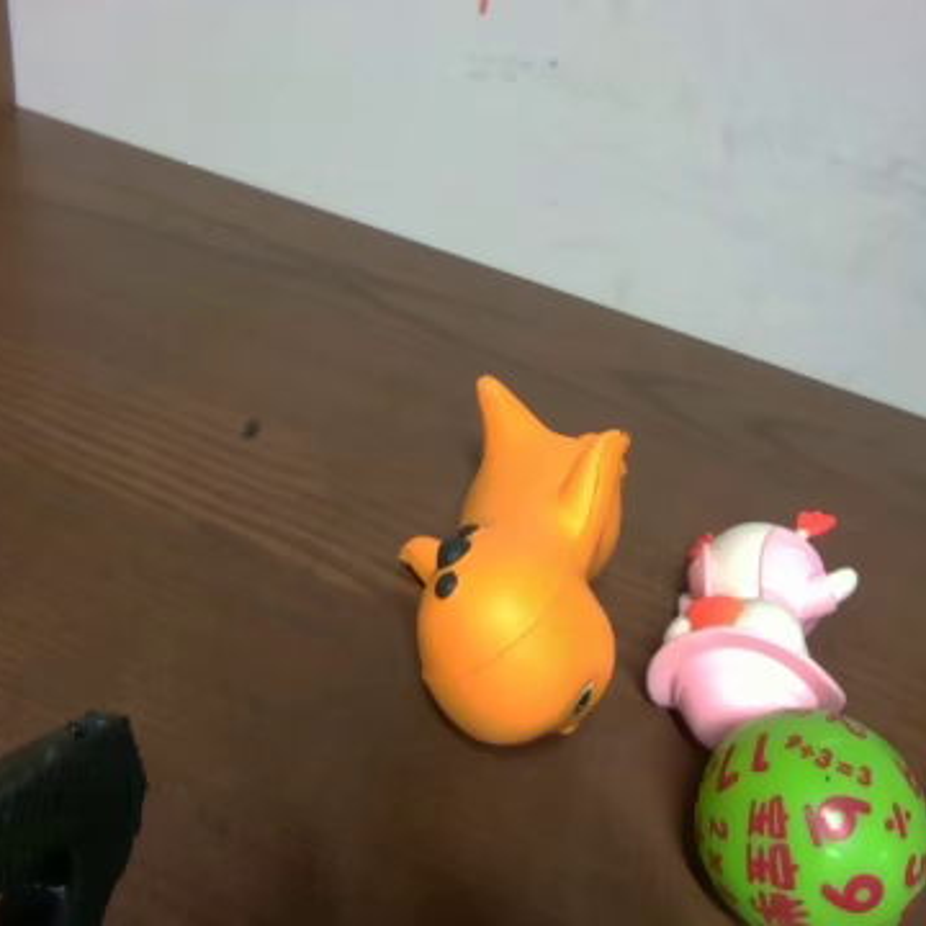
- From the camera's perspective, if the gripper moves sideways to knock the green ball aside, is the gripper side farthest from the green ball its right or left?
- Left.
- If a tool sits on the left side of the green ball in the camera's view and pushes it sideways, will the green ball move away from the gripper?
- Yes.
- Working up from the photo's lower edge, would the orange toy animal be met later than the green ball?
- Yes.
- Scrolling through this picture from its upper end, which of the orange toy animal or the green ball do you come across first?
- The orange toy animal.
